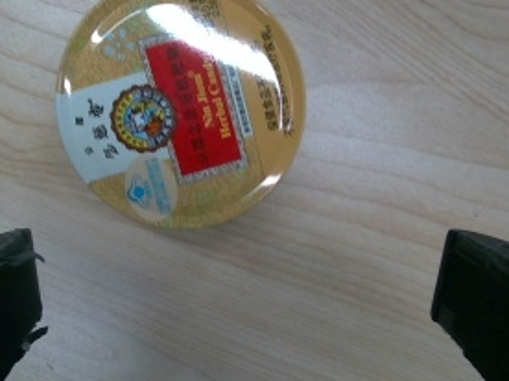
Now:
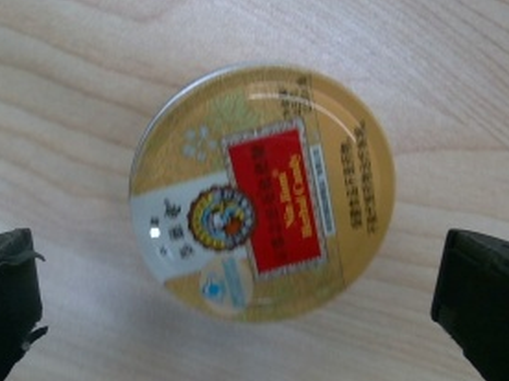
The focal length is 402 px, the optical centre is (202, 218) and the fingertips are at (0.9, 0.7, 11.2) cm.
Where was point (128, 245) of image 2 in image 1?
[64, 174]
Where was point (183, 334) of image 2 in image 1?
[118, 269]
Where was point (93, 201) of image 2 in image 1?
[33, 128]
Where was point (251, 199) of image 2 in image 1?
[170, 99]
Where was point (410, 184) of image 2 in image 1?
[333, 115]
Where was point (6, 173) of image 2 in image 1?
out of view
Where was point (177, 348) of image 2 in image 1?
[118, 287]
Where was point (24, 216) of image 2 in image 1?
out of view
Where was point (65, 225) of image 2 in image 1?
[6, 153]
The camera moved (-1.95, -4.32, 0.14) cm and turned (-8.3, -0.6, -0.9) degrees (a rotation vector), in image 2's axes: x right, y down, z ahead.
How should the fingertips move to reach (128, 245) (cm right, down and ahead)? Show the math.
Same point in image 1: (64, 174)
Lens distortion: small
Without the rotation = (64, 174) rotated by (8.3, 0.6, 0.9) degrees = (66, 112)
Parallax in y = 112 − 245 = -133 px
Pixels from centre = 112 − 218 = -106 px
Depth = (focal length × move down − pixels from centre × move ahead) / parallax = (402 × (-4.32) − (-106) × 0.14) / (-133) = (-1736.64 − (-14.84)) / (-133) = -1721.8 / (-133) = 12.9 cm
Right of the camera = (x − centre x) × depth / focal length = (128 − 202) × 12.9 / 402 = -2.4 cm
Down from the camera = (y − centre y) × depth / focal length = (245 − 218) × 12.9 / 402 = 0.9 cm
Offset = (right, down, depth) − fingertips = (-2.4, 0.9, 12.9) − (0.9, 0.7, 11.2) = (-3.3, 0.2, 1.7) cm
If I closed now, would that point be between the fingertips? no
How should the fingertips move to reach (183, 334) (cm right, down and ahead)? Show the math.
Same point in image 1: (118, 269)
Lens distortion: small
Without the rotation = (118, 269) rotated by (8.3, 0.6, 0.9) degrees = (123, 209)
Parallax in y = 209 − 334 = -125 px
Pixels from centre = 209 − 218 = -9 px
Depth = (focal length × move down − pixels from centre × move ahead) / parallax = (402 × (-4.32) − (-9) × 0.14) / (-125) = (-1736.64 − (-1.26)) / (-125) = -1735.38 / (-125) = 13.9 cm
Right of the camera = (x − centre x) × depth / focal length = (183 − 202) × 13.9 / 402 = -0.7 cm
Down from the camera = (y − centre y) × depth / focal length = (334 − 218) × 13.9 / 402 = 4.0 cm
Offset = (right, down, depth) − fingertips = (-0.7, 4.0, 13.9) − (0.9, 0.7, 11.2) = (-1.6, 3.3, 2.7) cm
If I closed now, would that point be between the fingertips? no
